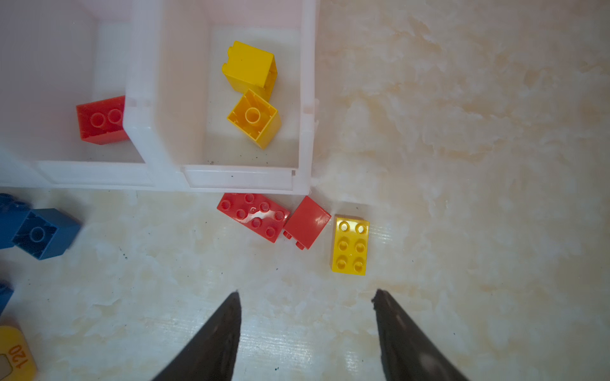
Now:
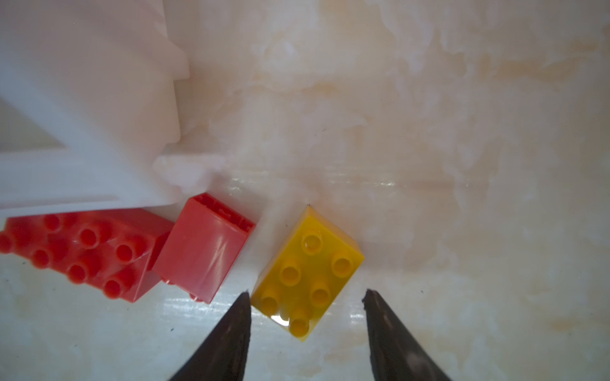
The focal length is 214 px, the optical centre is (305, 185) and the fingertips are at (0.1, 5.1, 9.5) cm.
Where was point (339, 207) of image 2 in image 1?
[372, 210]
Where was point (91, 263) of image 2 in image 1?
[262, 220]
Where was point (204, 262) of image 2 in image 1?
[309, 228]
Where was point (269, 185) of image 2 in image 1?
[338, 195]
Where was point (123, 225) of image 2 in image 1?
[276, 205]
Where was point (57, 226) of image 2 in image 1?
[250, 200]
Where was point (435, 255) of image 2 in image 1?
[419, 241]
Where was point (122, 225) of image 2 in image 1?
[276, 205]
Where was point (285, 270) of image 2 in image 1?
[341, 238]
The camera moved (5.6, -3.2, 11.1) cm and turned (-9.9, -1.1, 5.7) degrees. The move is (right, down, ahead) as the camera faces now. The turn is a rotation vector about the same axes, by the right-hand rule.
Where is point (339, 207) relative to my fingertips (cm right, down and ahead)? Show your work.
Same point in image 1: (372, 210)
Lens distortion: small
Corrected for the turn = (372, 210) rotated by (9.9, 1.1, -5.7) degrees = (377, 166)
Shift in y = 166 − 207 = -41 px
Pixels from centre = 166 − 185 = -19 px
Depth = (focal length × move down − pixels from centre × move ahead) ÷ shift = (214 × (-3.2) − (-19) × 11.1) ÷ (-41) = (-684.8 − (-210.9)) ÷ (-41) = -473.9 ÷ (-41) = 11.6 cm
Right of the camera = (x − centre x) × depth ÷ focal length = (339 − 305) × 11.6 ÷ 214 = 1.8 cm
Down from the camera = (y − centre y) × depth ÷ focal length = (207 − 185) × 11.6 ÷ 214 = 1.2 cm
Offset = (right, down, depth) − fingertips = (1.8, 1.2, 11.6) − (0.1, 5.1, 9.5) = (1.7, -3.9, 2.1) cm
Between the fingers? no
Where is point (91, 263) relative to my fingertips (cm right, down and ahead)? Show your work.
Same point in image 1: (262, 220)
Lens distortion: small
Corrected for the turn = (262, 220) rotated by (9.9, 1.1, -5.7) degrees = (269, 187)
Shift in x = 269 − 91 = 178 px
Pixels from centre = 269 − 305 = -36 px
Depth = (focal length × move right − pixels from centre × move ahead) ÷ shift = (214 × 5.6 − (-36) × 11.1) ÷ 178 = (1198.4 − (-399.6)) ÷ 178 = 1598 ÷ 178 = 9.0 cm
Right of the camera ≈ -9.0 cm
Down from the camera ≈ 3.1 cm
Offset = (right, down, depth) − fingertips = (-9.0, 3.1, 9.0) − (0.1, 5.1, 9.5) = (-9.1, -2.0, -0.5) cm
Between the fingers? no
